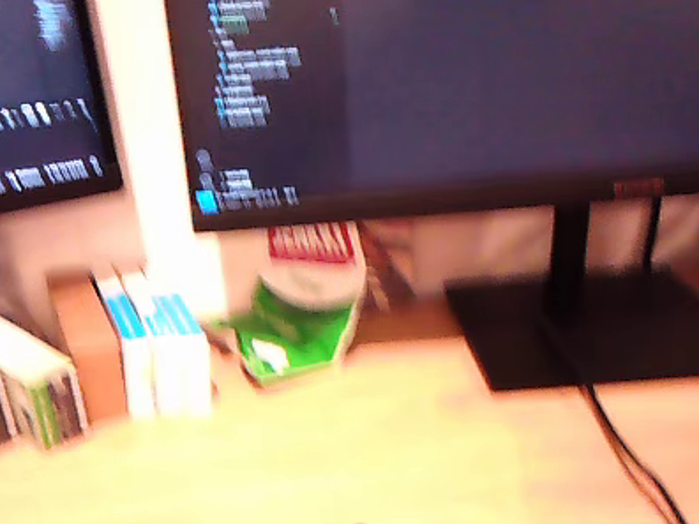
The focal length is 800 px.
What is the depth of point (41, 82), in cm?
49.5
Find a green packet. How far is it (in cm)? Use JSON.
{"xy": [295, 330], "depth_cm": 60.0}
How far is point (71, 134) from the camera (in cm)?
51.4
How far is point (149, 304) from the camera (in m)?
0.559
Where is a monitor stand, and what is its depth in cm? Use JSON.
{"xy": [632, 327], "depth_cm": 58.3}
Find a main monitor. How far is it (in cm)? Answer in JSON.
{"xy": [362, 80], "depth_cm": 46.9}
